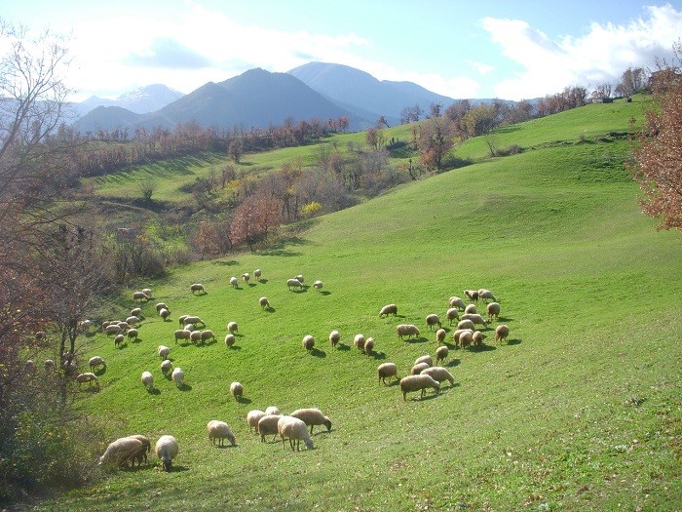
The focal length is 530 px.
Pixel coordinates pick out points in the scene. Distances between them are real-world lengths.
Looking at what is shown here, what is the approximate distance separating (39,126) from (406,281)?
40666mm

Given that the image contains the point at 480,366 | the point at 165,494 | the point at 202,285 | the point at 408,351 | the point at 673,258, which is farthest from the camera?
the point at 202,285

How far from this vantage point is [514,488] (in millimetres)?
12008

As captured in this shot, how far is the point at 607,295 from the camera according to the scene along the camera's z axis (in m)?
39.5

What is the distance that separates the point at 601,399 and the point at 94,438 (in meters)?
18.4

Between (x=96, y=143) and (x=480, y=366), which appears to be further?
(x=480, y=366)

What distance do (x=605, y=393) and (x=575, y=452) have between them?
557 centimetres

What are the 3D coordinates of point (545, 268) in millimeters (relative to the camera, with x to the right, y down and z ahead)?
(19254, 1195, 49625)

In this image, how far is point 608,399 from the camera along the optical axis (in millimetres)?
17016

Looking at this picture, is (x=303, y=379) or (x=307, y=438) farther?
(x=303, y=379)

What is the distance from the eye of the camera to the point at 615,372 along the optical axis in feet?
68.1

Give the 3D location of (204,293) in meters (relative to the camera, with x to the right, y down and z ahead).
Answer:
(-15.76, 4.26, 60.56)

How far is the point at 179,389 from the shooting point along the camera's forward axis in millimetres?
33094

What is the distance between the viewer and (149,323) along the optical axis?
5203cm

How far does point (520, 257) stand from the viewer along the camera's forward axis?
5491 cm

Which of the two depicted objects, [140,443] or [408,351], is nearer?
[140,443]

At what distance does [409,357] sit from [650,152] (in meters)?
17.1

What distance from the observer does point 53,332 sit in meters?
26.4

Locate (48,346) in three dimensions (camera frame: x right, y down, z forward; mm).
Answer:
(-10391, 3216, 18672)

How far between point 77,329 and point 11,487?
18.5 meters

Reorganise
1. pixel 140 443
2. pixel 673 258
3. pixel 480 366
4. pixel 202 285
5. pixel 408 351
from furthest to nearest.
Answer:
pixel 202 285
pixel 673 258
pixel 408 351
pixel 480 366
pixel 140 443

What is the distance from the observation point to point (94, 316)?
2060 inches

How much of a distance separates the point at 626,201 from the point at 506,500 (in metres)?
72.4
